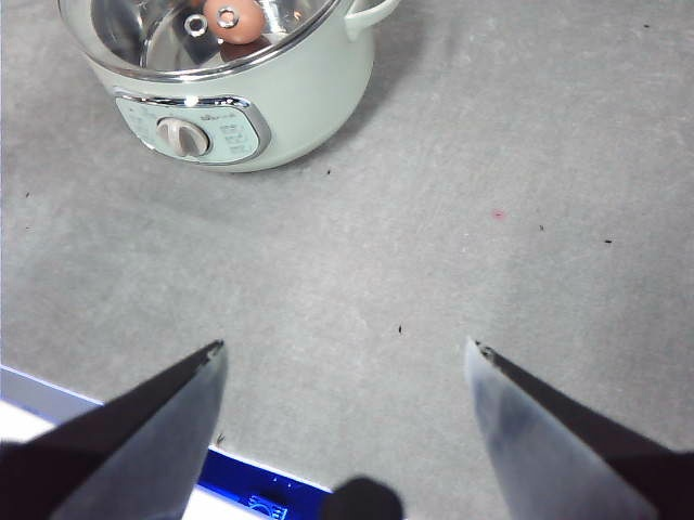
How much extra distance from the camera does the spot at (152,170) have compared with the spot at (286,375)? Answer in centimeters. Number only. 9.0
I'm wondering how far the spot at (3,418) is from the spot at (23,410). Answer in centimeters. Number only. 1.8
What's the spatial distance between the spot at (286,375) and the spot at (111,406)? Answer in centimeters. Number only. 30.7
